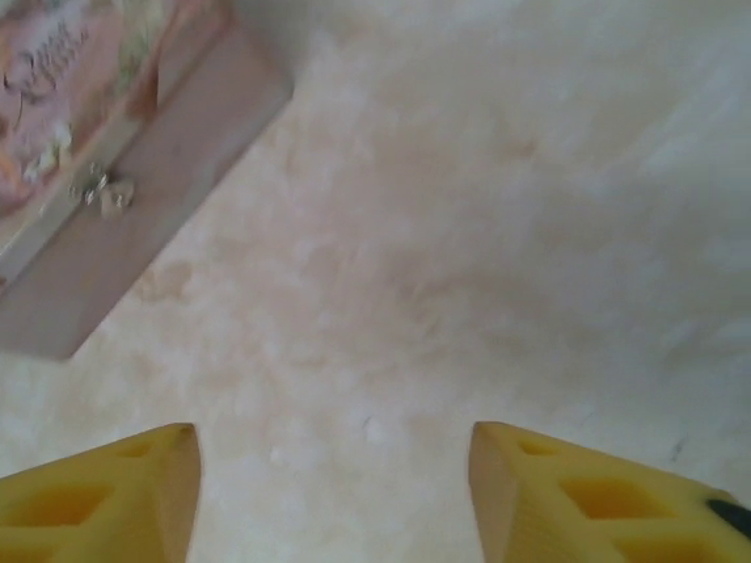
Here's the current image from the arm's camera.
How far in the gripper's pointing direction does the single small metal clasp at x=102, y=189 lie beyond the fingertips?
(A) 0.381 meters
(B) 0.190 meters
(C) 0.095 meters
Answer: B
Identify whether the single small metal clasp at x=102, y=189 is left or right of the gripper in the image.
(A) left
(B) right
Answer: A
